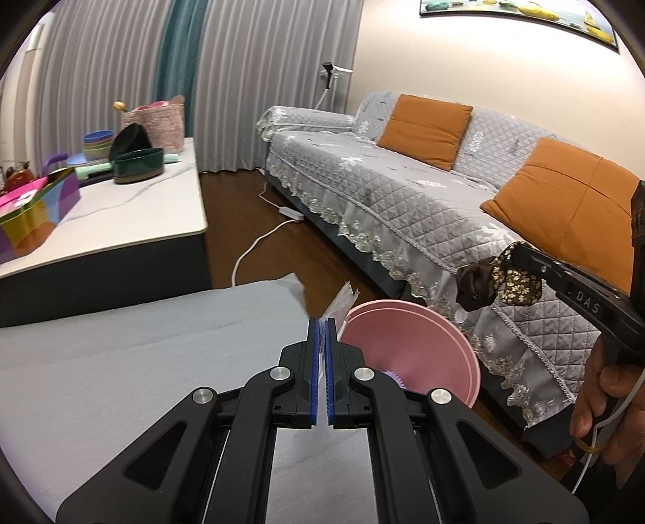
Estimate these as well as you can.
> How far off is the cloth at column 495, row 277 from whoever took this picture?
around 0.181 m
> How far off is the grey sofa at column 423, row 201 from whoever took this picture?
around 0.608 m
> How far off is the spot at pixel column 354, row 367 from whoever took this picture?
around 0.088 m
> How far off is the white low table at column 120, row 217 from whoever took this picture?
around 0.288 m
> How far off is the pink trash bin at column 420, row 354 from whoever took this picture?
around 0.451 m
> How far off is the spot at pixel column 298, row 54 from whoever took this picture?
around 1.611 m
